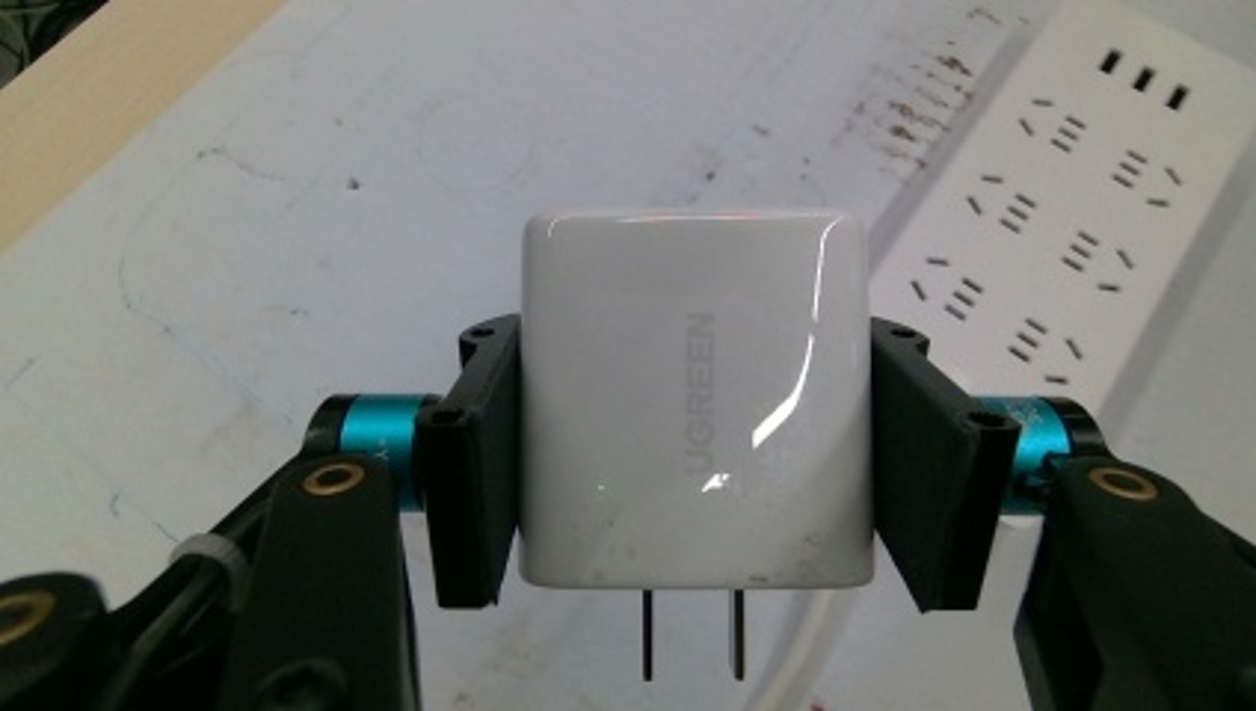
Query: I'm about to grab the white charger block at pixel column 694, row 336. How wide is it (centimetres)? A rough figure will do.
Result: 5 cm.
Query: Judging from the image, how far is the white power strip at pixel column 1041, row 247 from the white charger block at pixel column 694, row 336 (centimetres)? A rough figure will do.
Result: 20 cm.
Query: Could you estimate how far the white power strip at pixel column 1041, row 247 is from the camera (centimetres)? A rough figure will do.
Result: 23 cm.
